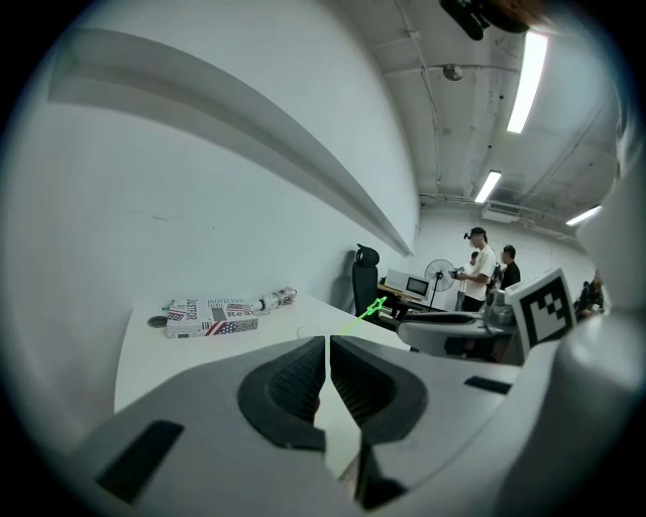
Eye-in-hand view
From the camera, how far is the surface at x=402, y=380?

In camera coordinates, the surface at x=402, y=380 has a depth of 50 mm.

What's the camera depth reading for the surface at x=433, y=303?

The depth at the surface at x=433, y=303 is 3367 mm.

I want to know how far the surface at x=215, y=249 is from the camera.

The camera is separated from the surface at x=215, y=249 by 485 mm.

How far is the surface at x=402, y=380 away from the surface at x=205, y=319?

Measured in 3D, the distance from the surface at x=402, y=380 to the surface at x=205, y=319 is 477 mm.

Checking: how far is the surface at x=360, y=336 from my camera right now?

The z-distance from the camera to the surface at x=360, y=336 is 519 mm.

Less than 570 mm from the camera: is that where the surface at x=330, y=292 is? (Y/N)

N

